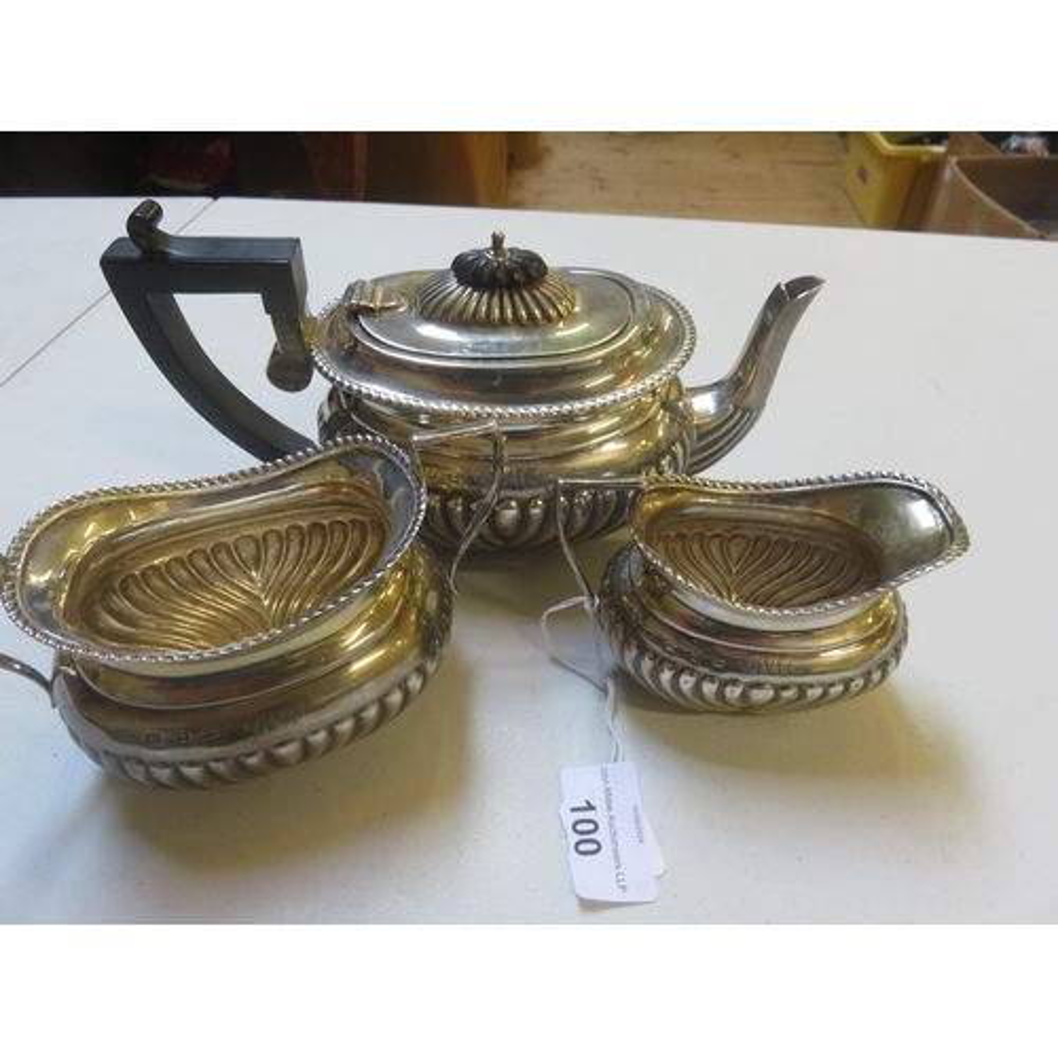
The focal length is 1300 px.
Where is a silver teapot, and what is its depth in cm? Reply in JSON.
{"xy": [464, 373], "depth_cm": 45.2}
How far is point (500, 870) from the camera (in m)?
0.424
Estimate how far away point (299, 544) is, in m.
0.468
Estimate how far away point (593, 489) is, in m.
0.463
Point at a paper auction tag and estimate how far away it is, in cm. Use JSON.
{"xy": [610, 834], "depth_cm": 43.2}
